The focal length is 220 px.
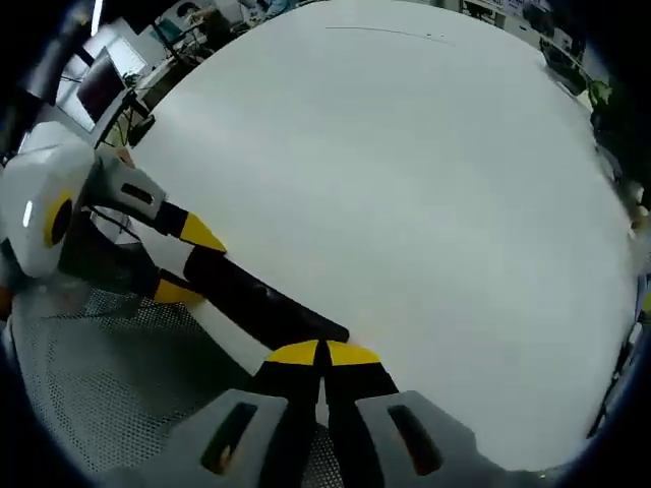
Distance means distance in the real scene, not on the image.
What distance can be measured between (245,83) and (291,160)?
22.9cm

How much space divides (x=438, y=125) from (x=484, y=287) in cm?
15.0

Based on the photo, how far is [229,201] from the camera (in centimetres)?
18.8

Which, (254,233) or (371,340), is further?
(254,233)

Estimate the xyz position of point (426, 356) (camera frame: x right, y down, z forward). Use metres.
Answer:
(0.067, 0.073, 0.116)

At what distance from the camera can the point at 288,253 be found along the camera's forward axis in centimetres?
15.8

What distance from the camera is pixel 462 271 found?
4.92 inches

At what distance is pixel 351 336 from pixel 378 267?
1.93 inches

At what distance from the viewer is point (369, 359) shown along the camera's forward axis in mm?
83

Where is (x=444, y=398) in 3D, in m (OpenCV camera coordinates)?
(0.082, 0.106, 0.102)

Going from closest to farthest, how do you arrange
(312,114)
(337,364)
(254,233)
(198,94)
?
(337,364), (254,233), (312,114), (198,94)

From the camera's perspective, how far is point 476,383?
0.10 meters

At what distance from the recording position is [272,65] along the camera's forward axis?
26.8 centimetres

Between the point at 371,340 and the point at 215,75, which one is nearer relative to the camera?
the point at 371,340

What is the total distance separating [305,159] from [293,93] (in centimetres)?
12.3

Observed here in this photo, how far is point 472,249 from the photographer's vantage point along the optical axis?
0.13 meters

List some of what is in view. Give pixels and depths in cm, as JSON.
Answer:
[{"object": "remote", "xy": [259, 300], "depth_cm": 14.3}]

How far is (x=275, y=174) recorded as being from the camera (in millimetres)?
183
